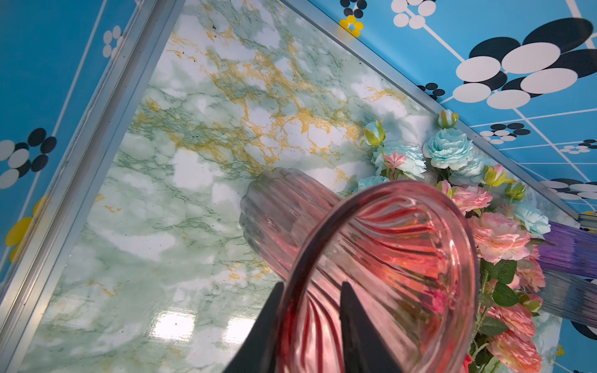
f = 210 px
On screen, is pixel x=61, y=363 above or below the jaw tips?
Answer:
below
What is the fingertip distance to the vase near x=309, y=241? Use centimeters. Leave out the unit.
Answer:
3.9
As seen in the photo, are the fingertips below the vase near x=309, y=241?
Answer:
yes
